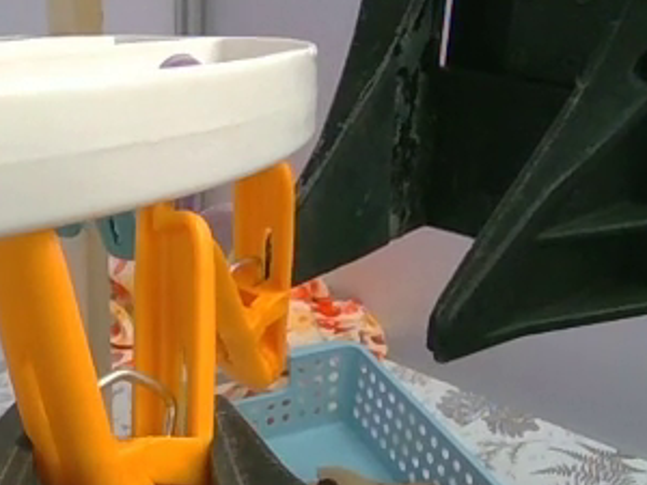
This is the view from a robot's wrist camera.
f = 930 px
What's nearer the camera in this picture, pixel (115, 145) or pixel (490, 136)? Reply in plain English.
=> Pixel (115, 145), it seems.
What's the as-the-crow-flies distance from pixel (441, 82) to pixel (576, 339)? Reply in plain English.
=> roughly 698mm
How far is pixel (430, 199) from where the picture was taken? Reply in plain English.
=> It's roughly 294mm from the lens.
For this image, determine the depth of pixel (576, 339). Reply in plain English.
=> I'd estimate 935mm.
